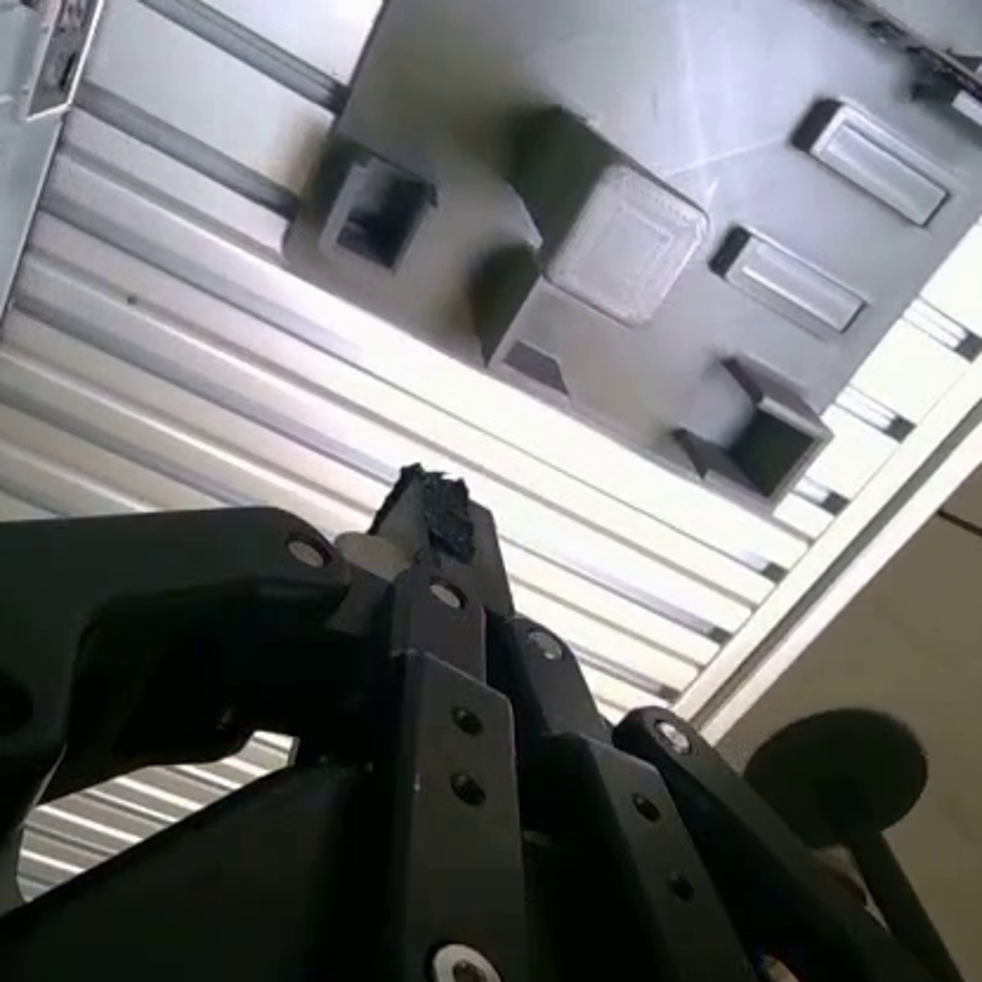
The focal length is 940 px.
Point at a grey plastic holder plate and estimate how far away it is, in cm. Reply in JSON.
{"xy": [711, 93], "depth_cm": 30.8}
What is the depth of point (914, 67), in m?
0.304
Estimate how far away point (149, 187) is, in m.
0.331
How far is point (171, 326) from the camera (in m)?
0.358
